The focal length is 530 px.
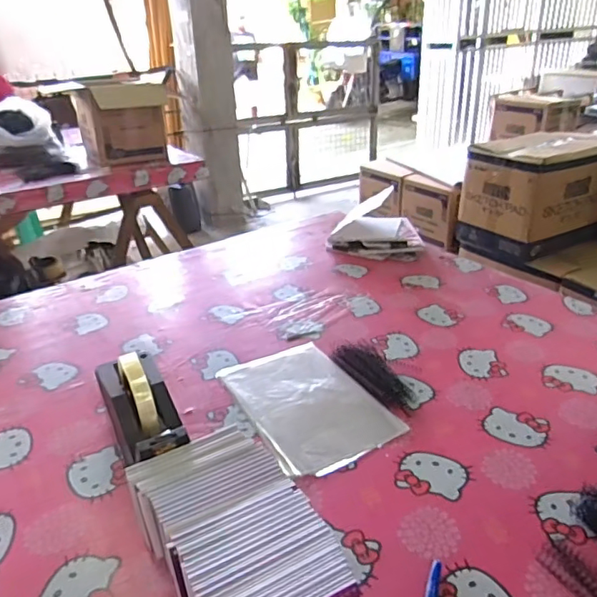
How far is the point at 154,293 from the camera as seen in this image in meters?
1.10

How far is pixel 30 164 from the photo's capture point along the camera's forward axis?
82.76 inches

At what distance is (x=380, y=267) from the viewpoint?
119.6 centimetres

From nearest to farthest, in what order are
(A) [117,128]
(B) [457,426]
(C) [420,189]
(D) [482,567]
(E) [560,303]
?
(D) [482,567], (B) [457,426], (E) [560,303], (A) [117,128], (C) [420,189]

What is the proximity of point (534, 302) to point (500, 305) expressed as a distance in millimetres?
65

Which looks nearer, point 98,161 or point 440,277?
point 440,277

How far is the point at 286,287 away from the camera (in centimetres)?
112.6

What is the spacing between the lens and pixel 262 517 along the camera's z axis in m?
0.51

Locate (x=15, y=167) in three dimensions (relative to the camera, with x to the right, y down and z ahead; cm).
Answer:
(-111.4, -51.5, 209.0)

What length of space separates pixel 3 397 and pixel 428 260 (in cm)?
88.0

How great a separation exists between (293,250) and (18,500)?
2.682ft

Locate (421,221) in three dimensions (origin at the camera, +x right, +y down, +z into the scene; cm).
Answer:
(56.5, -35.2, 243.8)

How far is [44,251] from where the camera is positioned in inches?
105.10

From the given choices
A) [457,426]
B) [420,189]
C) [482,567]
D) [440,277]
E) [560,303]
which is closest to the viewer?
[482,567]

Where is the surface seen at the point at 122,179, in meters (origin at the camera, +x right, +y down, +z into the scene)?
(-0.654, -0.444, 1.976)

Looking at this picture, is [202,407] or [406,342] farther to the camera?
[406,342]

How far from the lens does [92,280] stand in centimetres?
117.1

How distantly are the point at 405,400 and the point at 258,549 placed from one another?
0.35m

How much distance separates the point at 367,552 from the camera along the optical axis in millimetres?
556

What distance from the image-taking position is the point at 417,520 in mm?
589

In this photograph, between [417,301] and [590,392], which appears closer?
[590,392]

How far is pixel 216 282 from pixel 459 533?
2.376 feet

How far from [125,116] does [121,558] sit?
5.921 feet
